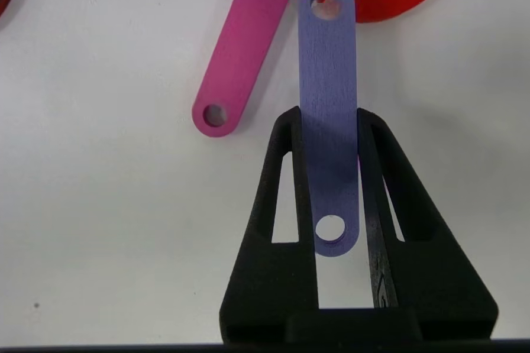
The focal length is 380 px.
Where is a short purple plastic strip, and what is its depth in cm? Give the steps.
Position in the image: (327, 75)
Edge pixels: (302, 117), (356, 116)
Span in the image = √((356 − 302)² + (117 − 116)²) = 54 px
Real span ≈ 1.7 cm
Depth = focal length × real span ÷ span in the image = 380 × 1.7 ÷ 54 = 12.0 cm
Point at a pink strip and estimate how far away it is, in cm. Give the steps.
Position in the image: (253, 28)
Edge pixels: (226, 17), (273, 36)
Span in the image = √((273 − 226)² + (36 − 17)²) = 51 px
Real span ≈ 1.8 cm
Depth = focal length × real span ÷ span in the image = 380 × 1.8 ÷ 51 = 13.4 cm
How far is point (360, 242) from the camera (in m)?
0.15
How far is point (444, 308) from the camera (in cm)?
6.6
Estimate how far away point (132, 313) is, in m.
0.16
